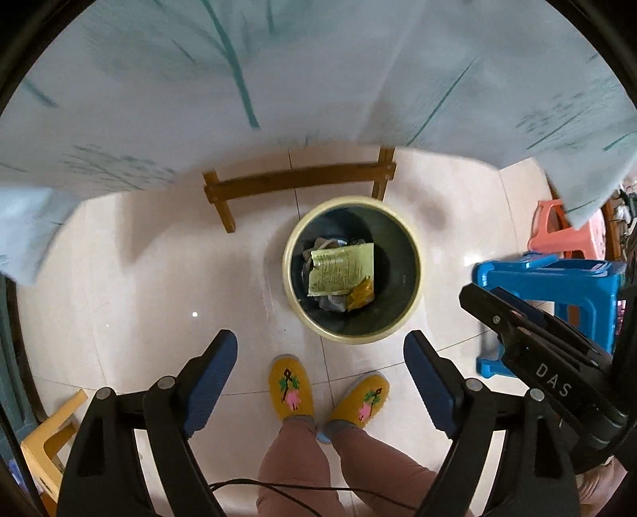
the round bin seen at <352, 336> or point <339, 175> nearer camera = round bin seen at <352, 336>
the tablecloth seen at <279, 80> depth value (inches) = 3.3
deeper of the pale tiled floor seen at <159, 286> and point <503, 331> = pale tiled floor seen at <159, 286>
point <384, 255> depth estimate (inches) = 20.4
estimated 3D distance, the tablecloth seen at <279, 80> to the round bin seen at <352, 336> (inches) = 14.2
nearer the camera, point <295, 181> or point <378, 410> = point <295, 181>
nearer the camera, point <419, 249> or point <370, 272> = point <419, 249>
